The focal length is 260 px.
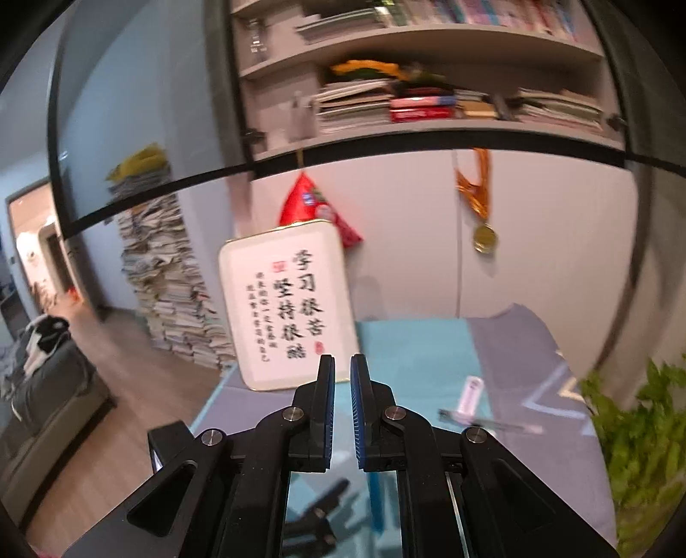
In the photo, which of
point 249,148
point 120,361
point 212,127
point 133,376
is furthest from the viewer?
point 120,361

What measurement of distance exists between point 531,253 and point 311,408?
0.630 m

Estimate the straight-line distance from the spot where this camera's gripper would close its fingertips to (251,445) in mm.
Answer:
70

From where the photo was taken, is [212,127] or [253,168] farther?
[253,168]

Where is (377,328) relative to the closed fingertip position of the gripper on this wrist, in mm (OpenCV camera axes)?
(67, 29, 364)

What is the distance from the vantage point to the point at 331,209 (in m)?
0.557

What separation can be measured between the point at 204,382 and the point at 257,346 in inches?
40.16

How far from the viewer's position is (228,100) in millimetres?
515

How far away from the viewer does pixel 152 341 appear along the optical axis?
155.7 cm

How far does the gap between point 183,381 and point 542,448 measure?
4.821ft

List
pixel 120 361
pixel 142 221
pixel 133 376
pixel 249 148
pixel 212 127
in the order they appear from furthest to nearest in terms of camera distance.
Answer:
pixel 120 361
pixel 133 376
pixel 142 221
pixel 249 148
pixel 212 127

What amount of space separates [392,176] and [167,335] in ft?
4.776

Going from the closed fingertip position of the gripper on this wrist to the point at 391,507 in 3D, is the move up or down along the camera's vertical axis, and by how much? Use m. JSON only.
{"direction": "down", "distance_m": 0.187}

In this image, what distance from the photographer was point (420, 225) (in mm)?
564

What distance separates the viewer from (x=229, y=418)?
34.5cm

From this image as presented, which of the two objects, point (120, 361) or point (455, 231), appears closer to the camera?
point (455, 231)

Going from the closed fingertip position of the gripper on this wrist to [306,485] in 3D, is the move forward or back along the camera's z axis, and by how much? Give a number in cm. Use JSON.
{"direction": "forward", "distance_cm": 11.5}

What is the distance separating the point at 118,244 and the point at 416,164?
7.773ft

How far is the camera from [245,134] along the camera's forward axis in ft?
1.896

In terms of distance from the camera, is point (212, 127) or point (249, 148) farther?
point (249, 148)

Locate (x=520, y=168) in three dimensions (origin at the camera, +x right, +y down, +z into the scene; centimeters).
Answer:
(38.4, -26.7, 42.2)

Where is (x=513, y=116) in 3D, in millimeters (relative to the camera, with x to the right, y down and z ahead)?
(465, -475, 477)

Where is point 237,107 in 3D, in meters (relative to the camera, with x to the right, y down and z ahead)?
(-0.275, -0.495, 0.538)

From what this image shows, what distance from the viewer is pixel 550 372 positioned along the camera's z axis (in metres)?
0.295

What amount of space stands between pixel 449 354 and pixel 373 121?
0.535 meters

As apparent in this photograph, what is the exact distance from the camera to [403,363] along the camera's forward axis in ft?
1.309

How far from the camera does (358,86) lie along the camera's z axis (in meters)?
0.487
